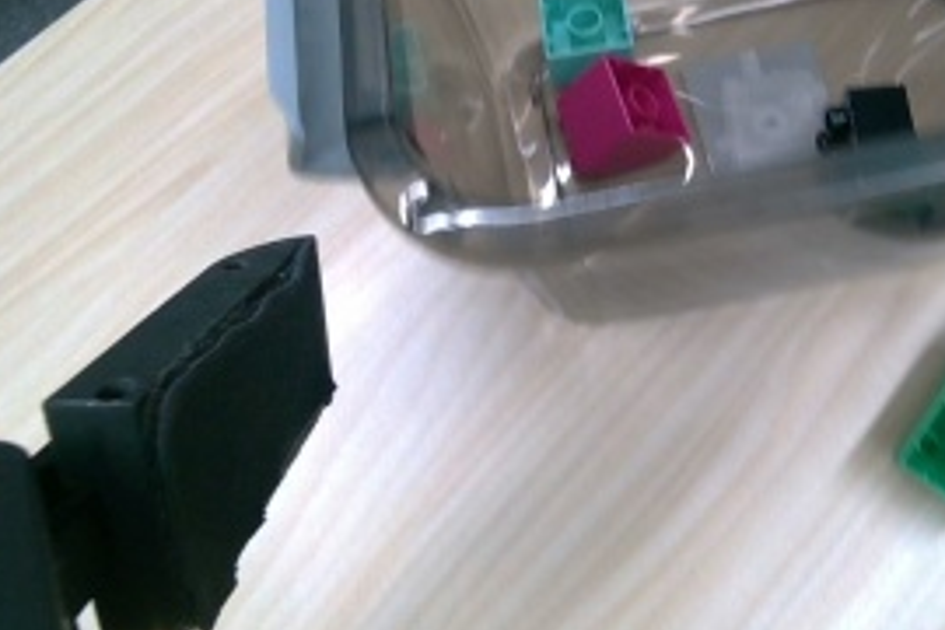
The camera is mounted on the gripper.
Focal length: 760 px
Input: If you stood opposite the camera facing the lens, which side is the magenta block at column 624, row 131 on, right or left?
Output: left
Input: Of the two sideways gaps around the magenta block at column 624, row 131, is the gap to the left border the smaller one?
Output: no
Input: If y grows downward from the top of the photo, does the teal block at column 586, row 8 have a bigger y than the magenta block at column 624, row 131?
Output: no
